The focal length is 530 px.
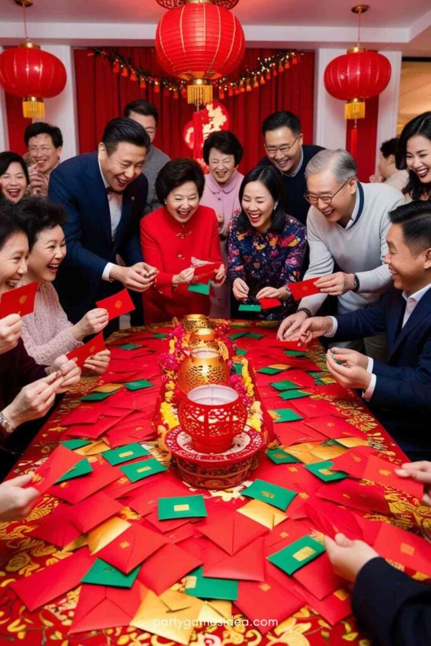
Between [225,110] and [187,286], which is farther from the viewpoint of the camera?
[225,110]

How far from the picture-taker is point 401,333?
1.62 metres

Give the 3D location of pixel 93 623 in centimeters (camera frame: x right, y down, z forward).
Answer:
(-16, 41, 71)

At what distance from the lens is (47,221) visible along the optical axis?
1.85 m

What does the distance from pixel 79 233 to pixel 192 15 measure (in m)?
1.45

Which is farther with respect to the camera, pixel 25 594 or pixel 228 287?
pixel 228 287

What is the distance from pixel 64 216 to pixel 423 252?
4.11 ft

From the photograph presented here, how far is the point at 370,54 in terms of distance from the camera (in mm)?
4371

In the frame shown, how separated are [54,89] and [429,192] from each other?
340cm

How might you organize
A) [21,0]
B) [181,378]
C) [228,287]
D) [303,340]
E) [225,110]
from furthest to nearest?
1. [225,110]
2. [21,0]
3. [228,287]
4. [303,340]
5. [181,378]

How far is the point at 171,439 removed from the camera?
1083 mm

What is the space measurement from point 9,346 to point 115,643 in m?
0.77

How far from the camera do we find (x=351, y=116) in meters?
4.85

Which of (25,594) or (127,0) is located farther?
(127,0)

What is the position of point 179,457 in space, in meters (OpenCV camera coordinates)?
(-0.07, 0.26, 1.01)

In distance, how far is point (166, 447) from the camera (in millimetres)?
1061

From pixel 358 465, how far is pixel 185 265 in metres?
1.65

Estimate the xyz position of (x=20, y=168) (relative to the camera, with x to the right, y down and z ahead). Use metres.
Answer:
(-1.09, -0.86, 2.94)

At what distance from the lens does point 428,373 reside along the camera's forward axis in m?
1.45

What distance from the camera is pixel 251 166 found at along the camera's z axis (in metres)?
5.70

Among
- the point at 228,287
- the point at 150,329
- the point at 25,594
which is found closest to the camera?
the point at 25,594

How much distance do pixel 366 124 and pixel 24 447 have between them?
528 cm

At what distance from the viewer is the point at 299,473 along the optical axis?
107cm
